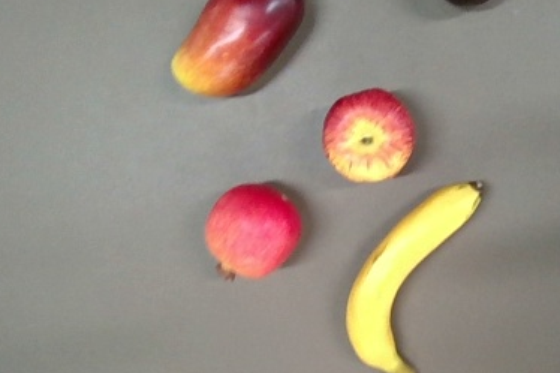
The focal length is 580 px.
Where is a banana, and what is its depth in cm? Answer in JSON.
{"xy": [402, 279], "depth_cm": 49.8}
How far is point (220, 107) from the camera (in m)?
0.51
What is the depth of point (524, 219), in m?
0.50
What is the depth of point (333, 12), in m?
0.48
